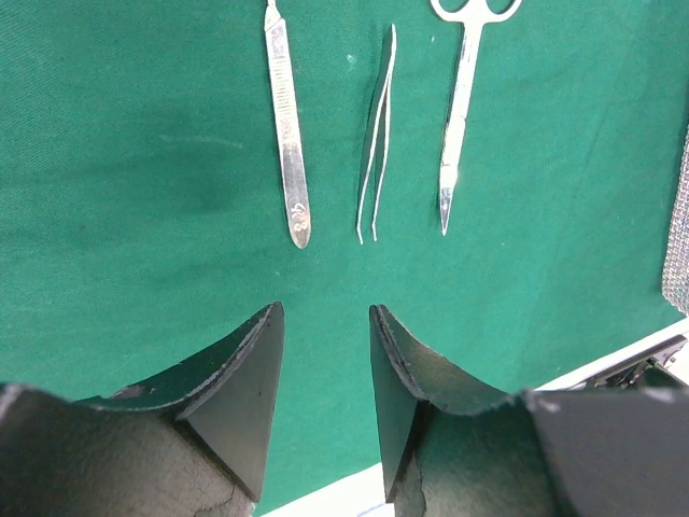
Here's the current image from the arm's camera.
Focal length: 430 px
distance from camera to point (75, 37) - 13.2 centimeters
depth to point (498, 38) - 20.0 centimeters
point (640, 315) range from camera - 46.1 centimeters
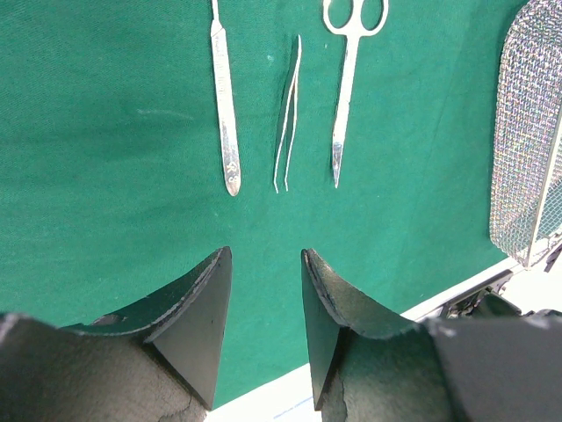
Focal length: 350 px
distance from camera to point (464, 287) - 55.2 centimeters
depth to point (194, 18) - 17.2 centimeters
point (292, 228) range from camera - 27.8 centimeters
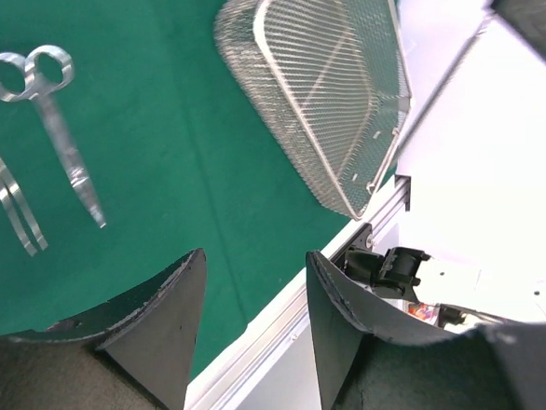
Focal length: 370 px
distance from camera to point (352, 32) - 55.7 centimeters
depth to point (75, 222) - 28.8 centimeters
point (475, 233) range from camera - 83.2 centimeters
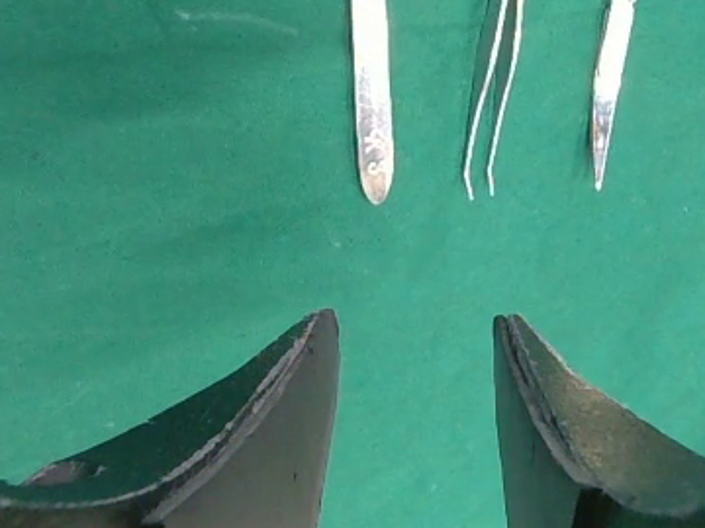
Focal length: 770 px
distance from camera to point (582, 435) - 8.5 centimeters
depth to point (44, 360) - 21.5 centimeters
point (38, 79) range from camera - 17.8 centimeters
